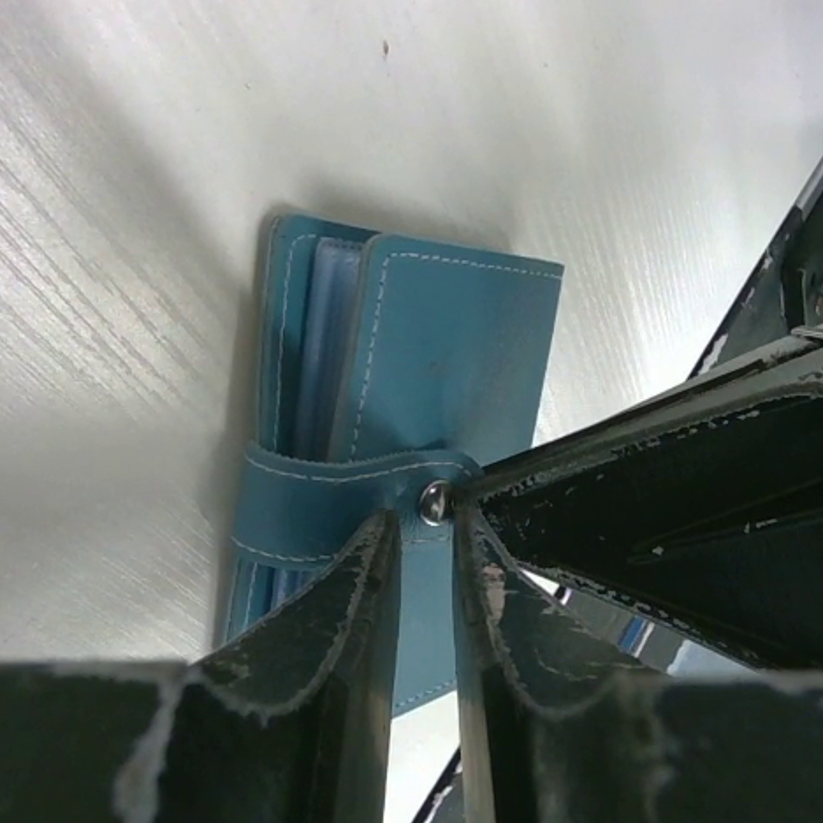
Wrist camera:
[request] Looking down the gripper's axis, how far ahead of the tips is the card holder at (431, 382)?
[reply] approximately 2.5 cm
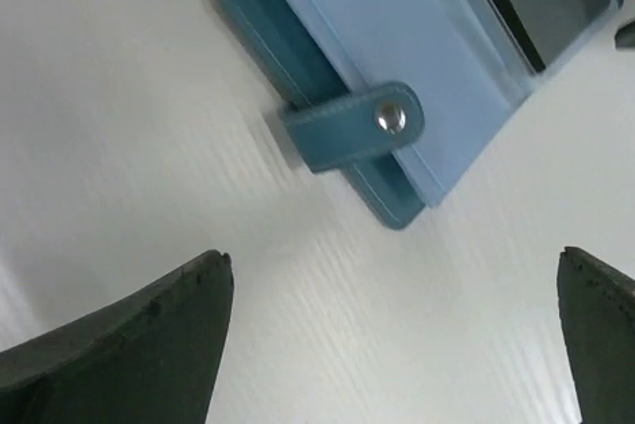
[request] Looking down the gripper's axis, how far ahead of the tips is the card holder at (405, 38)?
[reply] approximately 9.6 cm
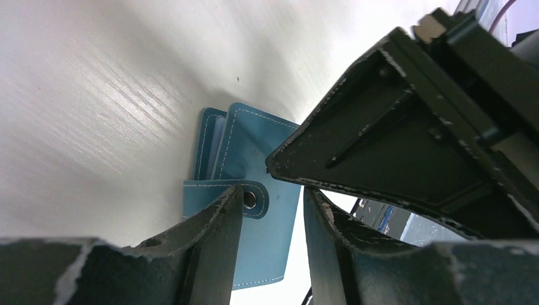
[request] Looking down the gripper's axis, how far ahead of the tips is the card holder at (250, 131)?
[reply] approximately 2.3 cm
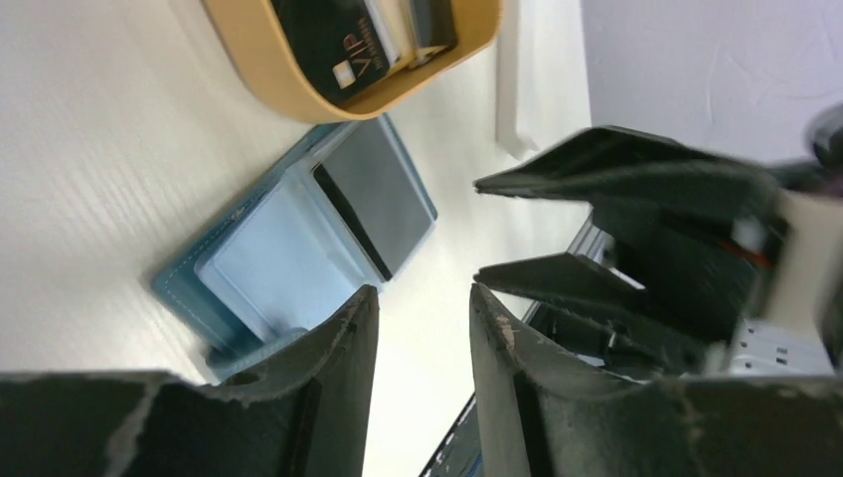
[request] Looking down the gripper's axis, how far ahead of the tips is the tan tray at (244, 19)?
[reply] approximately 8.6 cm
